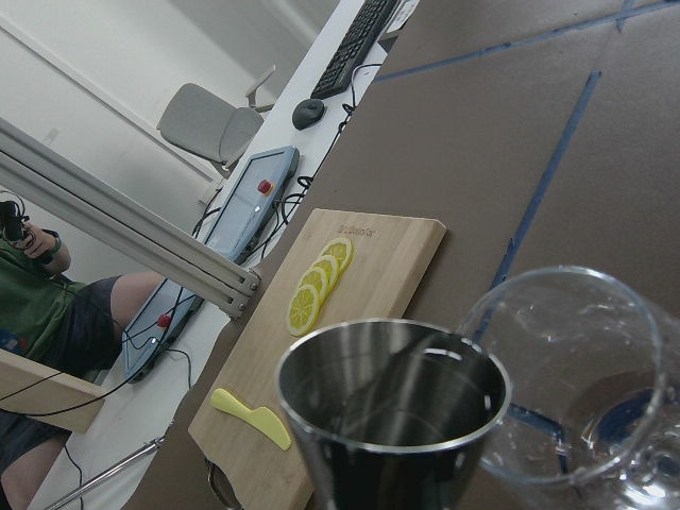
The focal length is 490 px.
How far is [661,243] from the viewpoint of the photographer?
13.11 inches

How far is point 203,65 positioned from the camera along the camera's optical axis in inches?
102.56

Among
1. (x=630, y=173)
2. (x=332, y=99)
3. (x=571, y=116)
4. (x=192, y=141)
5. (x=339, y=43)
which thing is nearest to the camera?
(x=630, y=173)

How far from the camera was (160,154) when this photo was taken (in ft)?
8.284

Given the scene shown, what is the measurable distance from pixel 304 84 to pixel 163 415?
930 mm

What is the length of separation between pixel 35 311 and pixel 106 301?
0.233 meters

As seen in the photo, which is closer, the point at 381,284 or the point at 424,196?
the point at 381,284

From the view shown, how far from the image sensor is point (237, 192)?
120.4 centimetres

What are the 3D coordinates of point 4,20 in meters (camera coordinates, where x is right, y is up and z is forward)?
(-1.442, 1.019, 2.102)

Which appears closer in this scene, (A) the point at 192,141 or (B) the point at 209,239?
(B) the point at 209,239

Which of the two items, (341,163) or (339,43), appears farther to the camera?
(339,43)

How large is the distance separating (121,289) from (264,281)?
0.885m

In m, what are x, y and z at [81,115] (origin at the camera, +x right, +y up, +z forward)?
(-1.211, 0.667, 2.304)

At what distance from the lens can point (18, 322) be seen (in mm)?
1427

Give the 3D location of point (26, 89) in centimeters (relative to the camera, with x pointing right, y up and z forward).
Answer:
(-139.2, 74.4, 217.5)

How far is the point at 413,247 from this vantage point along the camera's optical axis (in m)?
0.487

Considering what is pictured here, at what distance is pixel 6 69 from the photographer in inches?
83.88

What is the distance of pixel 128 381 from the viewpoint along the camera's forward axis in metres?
1.095

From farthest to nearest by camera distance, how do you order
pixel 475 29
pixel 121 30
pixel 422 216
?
1. pixel 121 30
2. pixel 475 29
3. pixel 422 216

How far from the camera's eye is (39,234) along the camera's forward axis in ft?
4.144

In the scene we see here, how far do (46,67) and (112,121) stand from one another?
343mm

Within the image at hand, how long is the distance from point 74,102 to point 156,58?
454mm
